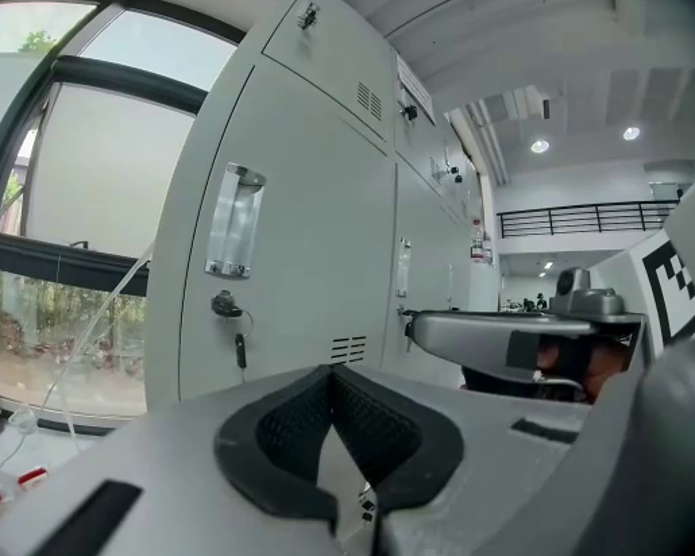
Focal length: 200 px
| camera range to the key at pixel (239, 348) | 16.3 cm. |
